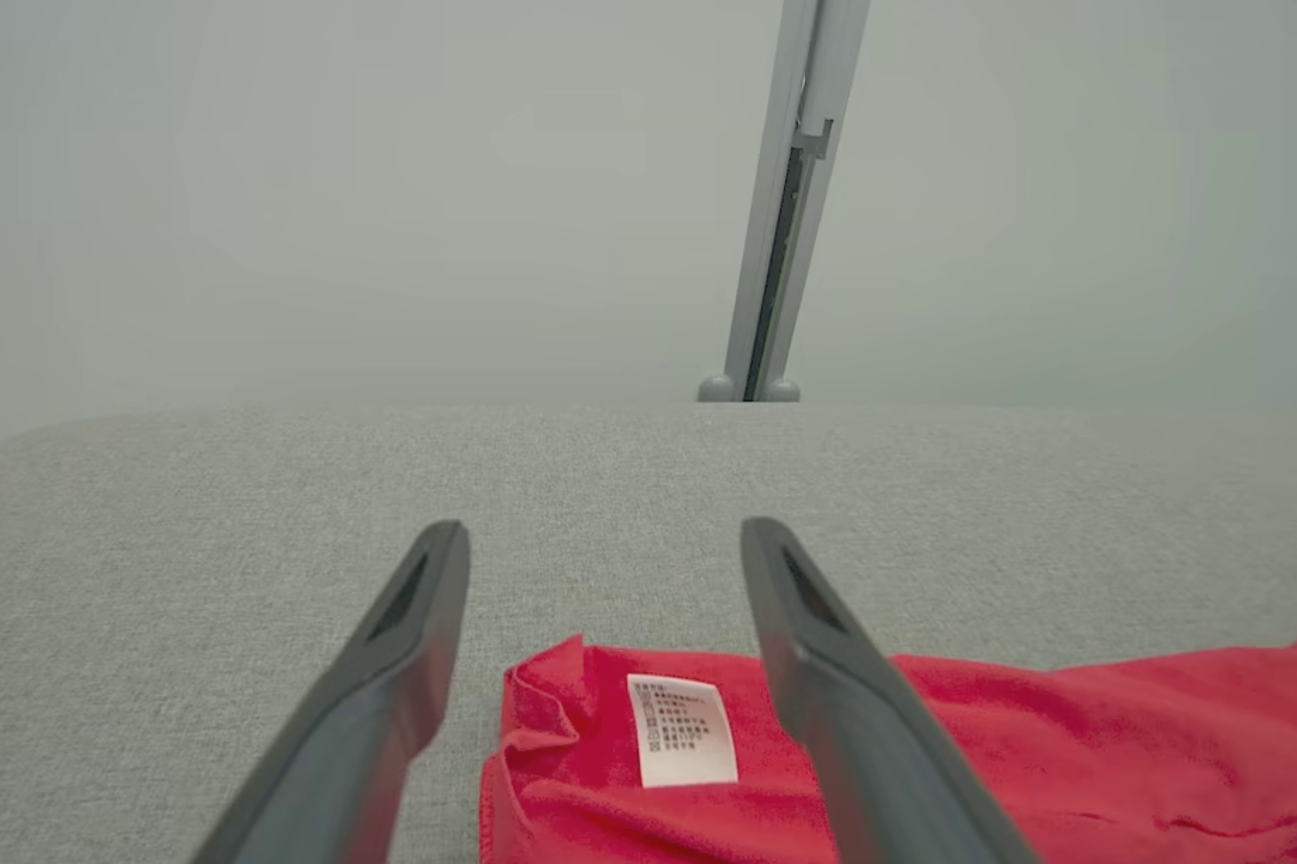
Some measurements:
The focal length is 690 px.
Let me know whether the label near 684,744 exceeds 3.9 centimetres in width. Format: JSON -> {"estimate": false}
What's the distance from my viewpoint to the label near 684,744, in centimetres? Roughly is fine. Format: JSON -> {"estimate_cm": 19}
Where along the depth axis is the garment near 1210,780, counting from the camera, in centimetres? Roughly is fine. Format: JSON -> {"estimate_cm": 20}
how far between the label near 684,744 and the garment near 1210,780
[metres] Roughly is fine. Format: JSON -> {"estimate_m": 0.16}
